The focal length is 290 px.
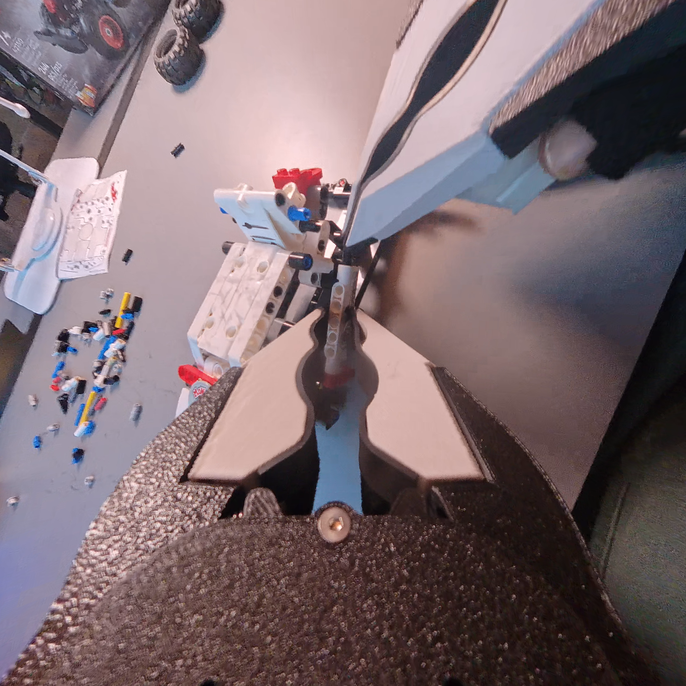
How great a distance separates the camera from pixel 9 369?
40.7 centimetres

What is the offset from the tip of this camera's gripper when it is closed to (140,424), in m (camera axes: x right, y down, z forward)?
(-0.193, 0.092, 0.122)

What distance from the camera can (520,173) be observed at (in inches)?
4.00

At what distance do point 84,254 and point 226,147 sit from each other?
235mm

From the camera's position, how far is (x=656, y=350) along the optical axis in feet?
0.444

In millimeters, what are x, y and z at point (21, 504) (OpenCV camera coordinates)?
(-376, 189, 337)

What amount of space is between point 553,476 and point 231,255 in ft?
0.638

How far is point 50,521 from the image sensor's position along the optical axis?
1.009ft

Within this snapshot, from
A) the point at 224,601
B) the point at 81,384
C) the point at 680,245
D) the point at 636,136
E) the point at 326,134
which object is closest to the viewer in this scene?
the point at 224,601

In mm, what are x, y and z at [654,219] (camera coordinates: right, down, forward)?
(154, -61, 143)

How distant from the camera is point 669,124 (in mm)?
75

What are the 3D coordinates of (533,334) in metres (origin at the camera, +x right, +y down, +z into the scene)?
(0.103, -0.005, 0.156)

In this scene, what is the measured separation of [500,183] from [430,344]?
0.310 ft

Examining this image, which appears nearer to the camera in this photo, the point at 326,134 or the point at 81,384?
the point at 326,134

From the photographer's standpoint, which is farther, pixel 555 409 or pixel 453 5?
pixel 555 409

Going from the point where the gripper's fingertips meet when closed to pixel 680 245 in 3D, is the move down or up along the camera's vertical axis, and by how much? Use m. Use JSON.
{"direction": "up", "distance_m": 0.032}

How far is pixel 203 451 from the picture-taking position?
6.9 centimetres

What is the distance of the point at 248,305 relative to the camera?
130 millimetres

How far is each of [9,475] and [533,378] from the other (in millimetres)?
576

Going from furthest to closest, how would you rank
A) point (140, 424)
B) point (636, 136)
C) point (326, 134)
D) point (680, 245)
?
point (140, 424), point (326, 134), point (680, 245), point (636, 136)

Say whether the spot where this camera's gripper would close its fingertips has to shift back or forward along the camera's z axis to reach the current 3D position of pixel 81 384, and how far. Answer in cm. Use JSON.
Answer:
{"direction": "forward", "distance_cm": 16.6}

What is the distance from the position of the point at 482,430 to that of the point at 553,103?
0.256 ft

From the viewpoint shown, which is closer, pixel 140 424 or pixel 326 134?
pixel 326 134

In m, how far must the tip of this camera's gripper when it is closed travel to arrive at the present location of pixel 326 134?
0.181

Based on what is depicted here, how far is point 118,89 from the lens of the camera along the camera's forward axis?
40.9 centimetres

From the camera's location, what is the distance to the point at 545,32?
0.063 meters

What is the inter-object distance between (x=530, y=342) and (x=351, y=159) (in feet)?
0.609
